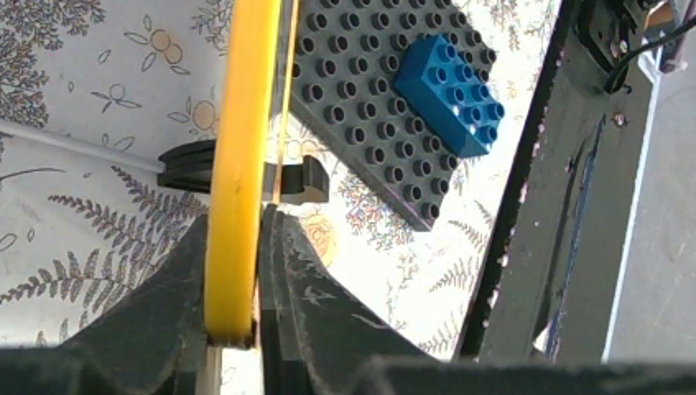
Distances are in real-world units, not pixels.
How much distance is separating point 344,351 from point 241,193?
0.025m

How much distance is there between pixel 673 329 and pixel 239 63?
1.870 ft

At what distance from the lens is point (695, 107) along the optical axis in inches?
26.11

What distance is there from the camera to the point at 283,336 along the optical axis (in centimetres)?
8.3

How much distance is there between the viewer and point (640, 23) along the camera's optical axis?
579 millimetres

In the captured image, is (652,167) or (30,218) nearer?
(30,218)

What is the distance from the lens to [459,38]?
1.349 ft

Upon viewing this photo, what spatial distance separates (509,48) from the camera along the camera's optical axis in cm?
47.0

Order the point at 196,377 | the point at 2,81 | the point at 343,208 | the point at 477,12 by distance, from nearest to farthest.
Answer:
the point at 196,377 < the point at 2,81 < the point at 343,208 < the point at 477,12

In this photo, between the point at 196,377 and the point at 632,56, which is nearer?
the point at 196,377

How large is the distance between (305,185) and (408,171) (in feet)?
0.327

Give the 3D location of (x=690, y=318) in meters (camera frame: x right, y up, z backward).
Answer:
(0.269, -0.094, -0.607)

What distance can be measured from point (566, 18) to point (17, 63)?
15.89 inches

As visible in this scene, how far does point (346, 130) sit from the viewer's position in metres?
0.345

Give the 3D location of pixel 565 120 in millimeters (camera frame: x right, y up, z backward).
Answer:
(148, 54, -507)

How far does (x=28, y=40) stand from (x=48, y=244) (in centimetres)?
7.6

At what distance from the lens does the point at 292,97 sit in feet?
1.066

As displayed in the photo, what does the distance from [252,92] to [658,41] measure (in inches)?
21.42

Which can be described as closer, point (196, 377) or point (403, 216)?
point (196, 377)

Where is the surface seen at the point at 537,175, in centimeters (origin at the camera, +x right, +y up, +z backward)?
(12.0, 1.5, -47.6)

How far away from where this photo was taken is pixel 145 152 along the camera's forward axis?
27.8cm

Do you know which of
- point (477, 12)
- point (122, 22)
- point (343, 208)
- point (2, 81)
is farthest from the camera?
point (477, 12)

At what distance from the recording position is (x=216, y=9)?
307 mm
